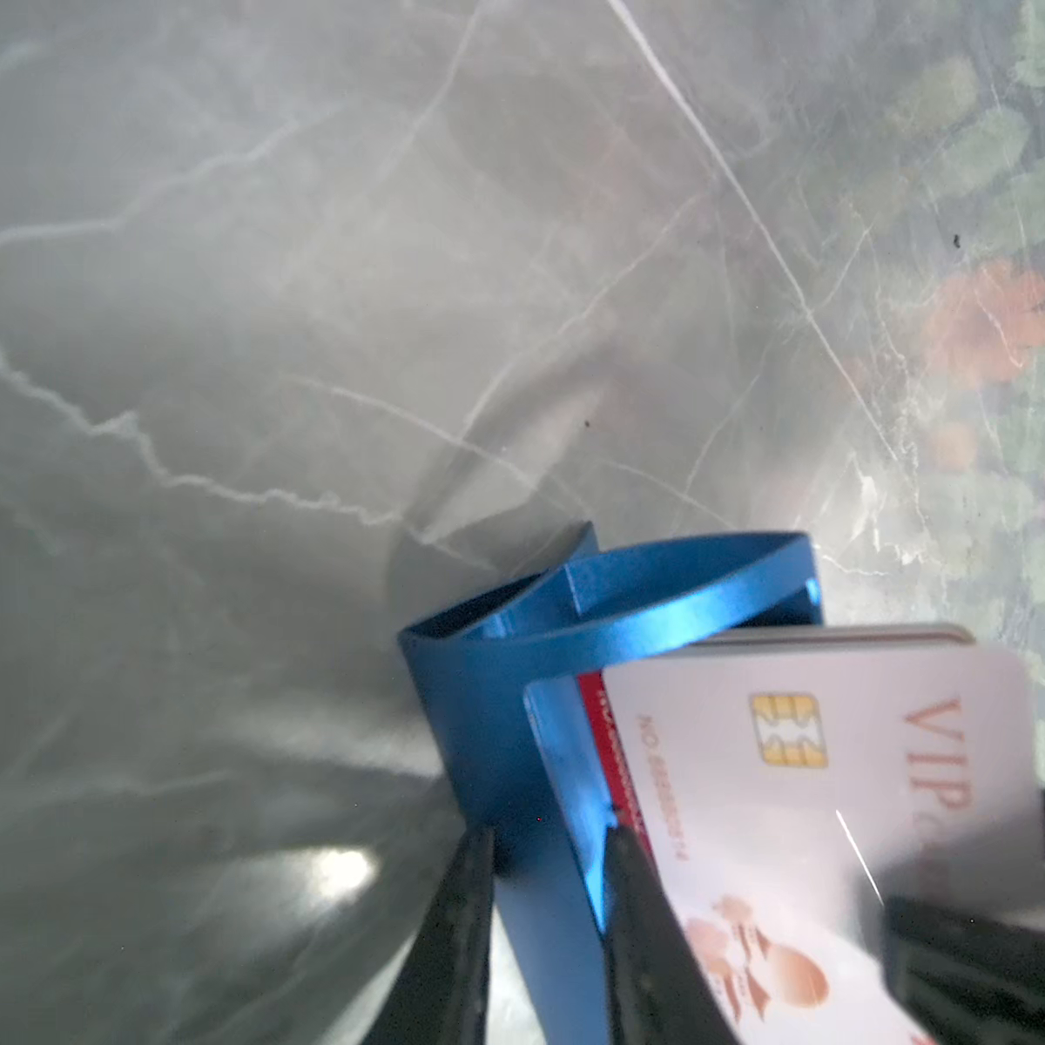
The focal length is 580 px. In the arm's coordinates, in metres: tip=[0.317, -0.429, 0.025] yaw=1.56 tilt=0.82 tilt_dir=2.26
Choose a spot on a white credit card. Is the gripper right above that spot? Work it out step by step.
White credit card: at (825, 774)
Where the gripper would land: (551, 863)
Gap right in the image ≈ 0.016 m
Gap up in the image ≈ 0.020 m
Image right, in the arm's axes = (cos(yaw), sin(yaw)) = (cos(1.56), sin(1.56)) = (0.011, 1.000)
Image up, in the arm's axes = (-sin(yaw), cos(yaw)) = (-1.000, 0.011)
Move = gap right · image right + gap up · image up = 0.016 · (0.011, 1.000) + 0.020 · (-1.000, 0.011) = (-0.020, 0.016) m
Target = tip + move = (0.317, -0.429) + (-0.020, 0.016) = (0.297, -0.413) m
Distance to move = √((-0.020)² + 0.016²) = 0.026 m
Lined up (within 0.02 m)? 0.026 ≥ 0.02, so no
